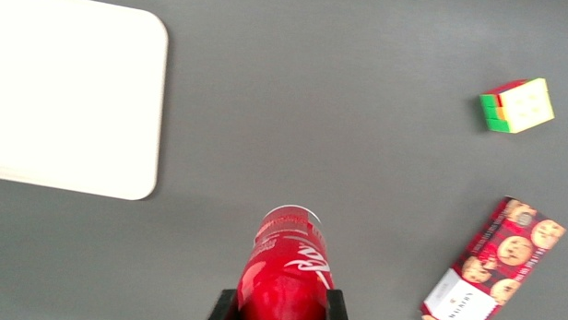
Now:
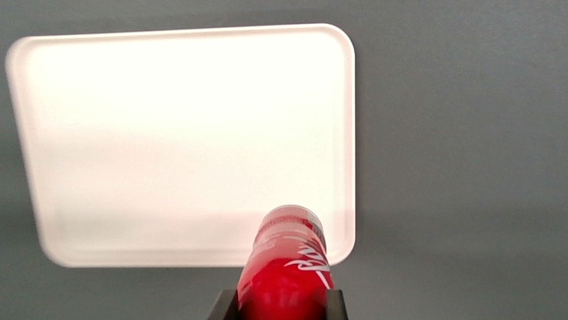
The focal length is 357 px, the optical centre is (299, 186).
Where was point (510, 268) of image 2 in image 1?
hidden
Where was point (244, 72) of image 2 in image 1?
[83, 35]
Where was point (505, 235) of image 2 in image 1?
[273, 203]
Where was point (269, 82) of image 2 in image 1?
[102, 48]
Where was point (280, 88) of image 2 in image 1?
[111, 54]
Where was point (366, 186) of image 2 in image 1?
[171, 145]
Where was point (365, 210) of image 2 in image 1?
[168, 164]
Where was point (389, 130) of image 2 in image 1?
[192, 105]
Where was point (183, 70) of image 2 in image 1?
[32, 22]
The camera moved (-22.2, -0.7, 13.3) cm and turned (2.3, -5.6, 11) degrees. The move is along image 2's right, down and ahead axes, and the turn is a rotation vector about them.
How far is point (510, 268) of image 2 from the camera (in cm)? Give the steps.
Same point in image 1: hidden, so can't triangulate
Estimated depth ≈ 42.5 cm
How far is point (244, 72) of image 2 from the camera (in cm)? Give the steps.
Same point in image 1: (83, 35)
Lens distortion: small
With the camera's turn undone = (83, 35) rotated by (-2.3, 5.6, -11) degrees = (109, 97)
Disparity in x = 109 - 244 = -135 px
Pixels from centre = 109 - 299 = -190 px
Depth = (focal length × move right - pixels from centre × move ahead) / disparity = (357 × (-22.2) - (-190) × 13.3) / (-135) = (-7925.4 - (-2527)) / (-135) = -5398.4 / (-135) = 40.0 cm
